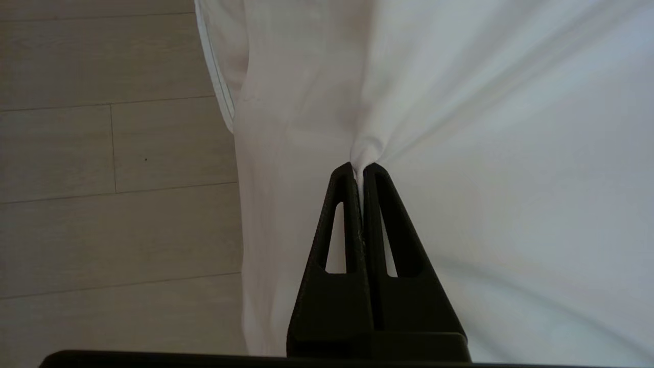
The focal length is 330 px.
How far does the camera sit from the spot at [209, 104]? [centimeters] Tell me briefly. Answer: About 73.3 cm from the camera.
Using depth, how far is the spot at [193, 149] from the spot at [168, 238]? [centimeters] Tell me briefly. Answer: About 20.0 cm, straight-line.
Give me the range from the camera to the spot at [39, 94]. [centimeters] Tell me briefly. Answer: Around 70.2 cm.
